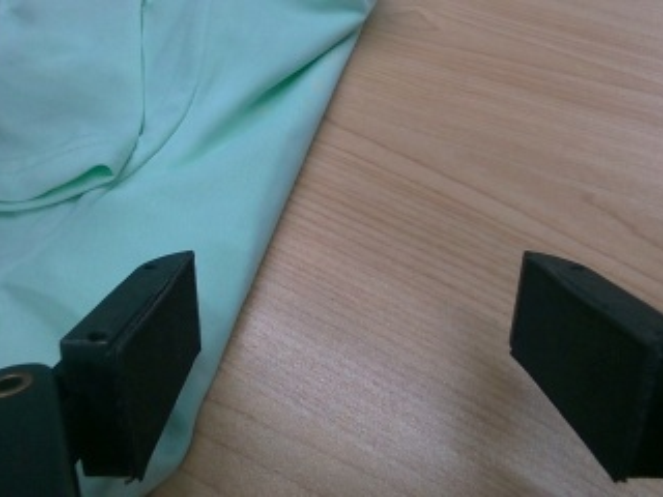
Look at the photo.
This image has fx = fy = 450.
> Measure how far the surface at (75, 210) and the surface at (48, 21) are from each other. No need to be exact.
10cm
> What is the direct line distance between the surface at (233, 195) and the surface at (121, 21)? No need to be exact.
10cm
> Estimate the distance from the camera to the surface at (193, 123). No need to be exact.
14cm
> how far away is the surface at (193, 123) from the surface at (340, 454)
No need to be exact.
11cm
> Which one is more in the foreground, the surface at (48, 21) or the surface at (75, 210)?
the surface at (75, 210)
